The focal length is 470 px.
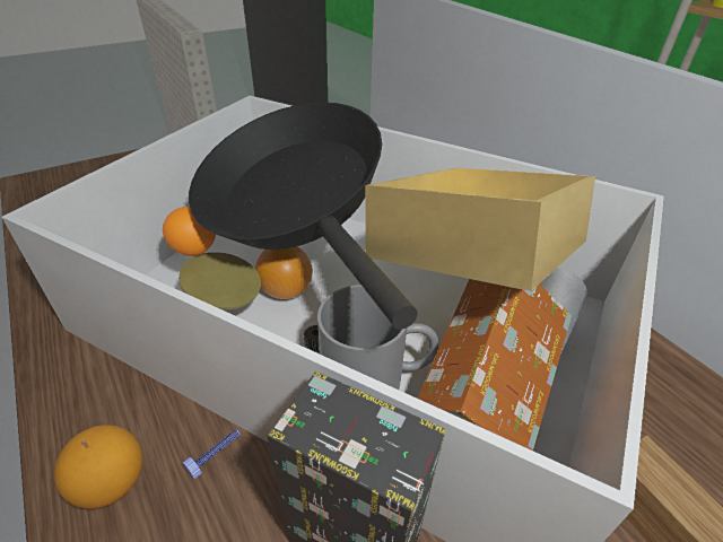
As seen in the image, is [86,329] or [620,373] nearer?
[620,373]

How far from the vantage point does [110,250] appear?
0.61 meters

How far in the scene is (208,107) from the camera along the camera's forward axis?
1.92m

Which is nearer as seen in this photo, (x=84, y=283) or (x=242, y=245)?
(x=84, y=283)

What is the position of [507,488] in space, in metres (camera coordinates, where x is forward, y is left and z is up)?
(0.324, -0.100, -0.149)

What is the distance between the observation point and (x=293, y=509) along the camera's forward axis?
36.0 centimetres

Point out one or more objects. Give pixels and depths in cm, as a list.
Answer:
- box (499, 359): 42.8 cm
- mug (367, 330): 55.2 cm
- coaster (219, 280): 57.6 cm

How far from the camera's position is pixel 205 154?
2.297 ft

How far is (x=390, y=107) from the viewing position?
1159 millimetres

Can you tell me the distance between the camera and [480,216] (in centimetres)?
37.1

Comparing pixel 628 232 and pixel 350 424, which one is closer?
pixel 350 424

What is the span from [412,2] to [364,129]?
54.7 centimetres

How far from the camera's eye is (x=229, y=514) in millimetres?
430

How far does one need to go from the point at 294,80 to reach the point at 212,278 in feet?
5.60

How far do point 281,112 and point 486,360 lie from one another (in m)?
0.42

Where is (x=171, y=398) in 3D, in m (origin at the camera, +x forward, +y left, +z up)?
(0.523, 0.210, -0.140)

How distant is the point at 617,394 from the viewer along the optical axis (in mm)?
379

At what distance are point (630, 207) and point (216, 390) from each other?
1.681 feet
